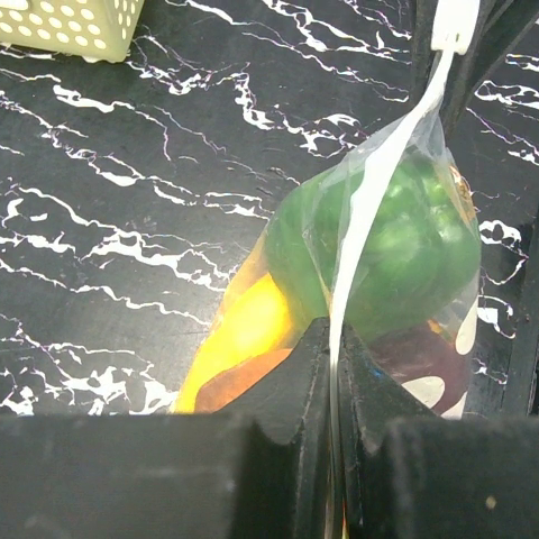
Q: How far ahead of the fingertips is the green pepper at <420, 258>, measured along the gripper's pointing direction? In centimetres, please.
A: 0.9 centimetres.
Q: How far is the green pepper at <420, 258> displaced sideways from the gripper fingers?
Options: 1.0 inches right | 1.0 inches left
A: 1.0 inches right
